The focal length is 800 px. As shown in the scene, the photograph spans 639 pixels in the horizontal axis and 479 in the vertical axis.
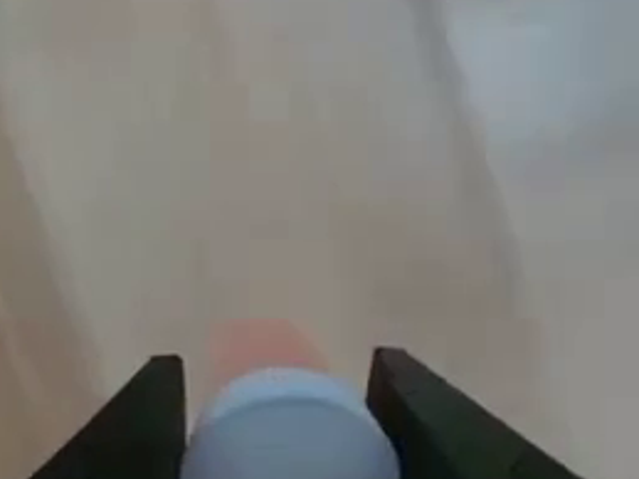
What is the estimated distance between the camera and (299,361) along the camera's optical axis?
0.576 feet

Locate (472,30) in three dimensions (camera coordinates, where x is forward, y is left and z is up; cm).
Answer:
(17.2, -3.0, 4.2)

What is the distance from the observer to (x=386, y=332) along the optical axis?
0.176m

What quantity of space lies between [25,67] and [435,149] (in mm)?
90

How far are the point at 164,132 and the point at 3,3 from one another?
46 mm

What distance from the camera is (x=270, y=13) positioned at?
0.171m

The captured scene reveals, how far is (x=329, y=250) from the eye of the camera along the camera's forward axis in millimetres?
175

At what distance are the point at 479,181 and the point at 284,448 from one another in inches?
4.09

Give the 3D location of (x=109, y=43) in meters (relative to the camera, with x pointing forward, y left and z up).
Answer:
(0.171, 0.046, 0.043)

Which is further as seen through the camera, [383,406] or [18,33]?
[18,33]

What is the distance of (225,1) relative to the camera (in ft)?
0.561

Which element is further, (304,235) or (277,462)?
(304,235)

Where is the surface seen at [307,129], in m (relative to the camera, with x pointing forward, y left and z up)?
(0.173, 0.003, 0.023)

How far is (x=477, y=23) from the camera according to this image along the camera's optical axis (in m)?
0.172

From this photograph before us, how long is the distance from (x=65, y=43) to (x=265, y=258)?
6.4 cm

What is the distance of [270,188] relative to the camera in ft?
0.570

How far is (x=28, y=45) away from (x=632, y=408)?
0.150 metres

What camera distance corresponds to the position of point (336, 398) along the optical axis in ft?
0.281

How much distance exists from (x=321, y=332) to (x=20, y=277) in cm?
6.9

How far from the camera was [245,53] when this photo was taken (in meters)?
0.172

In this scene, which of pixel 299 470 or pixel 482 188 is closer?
pixel 299 470
